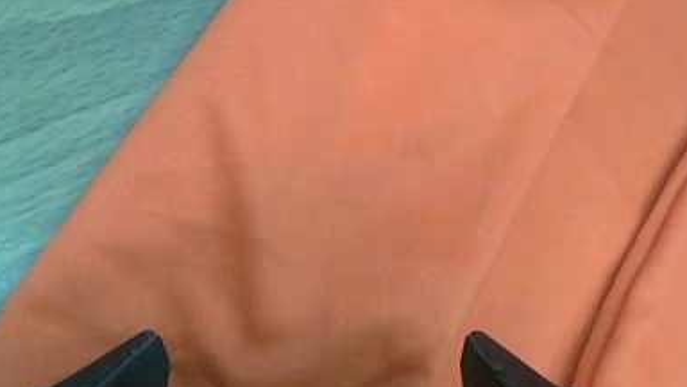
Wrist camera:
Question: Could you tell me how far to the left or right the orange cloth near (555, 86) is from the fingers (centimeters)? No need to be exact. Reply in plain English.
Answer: 7 cm to the right, roughly.

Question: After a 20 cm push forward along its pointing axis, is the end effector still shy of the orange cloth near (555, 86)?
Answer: nope

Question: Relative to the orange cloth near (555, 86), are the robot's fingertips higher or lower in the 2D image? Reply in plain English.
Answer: The robot's fingertips are lower in the 2D image.

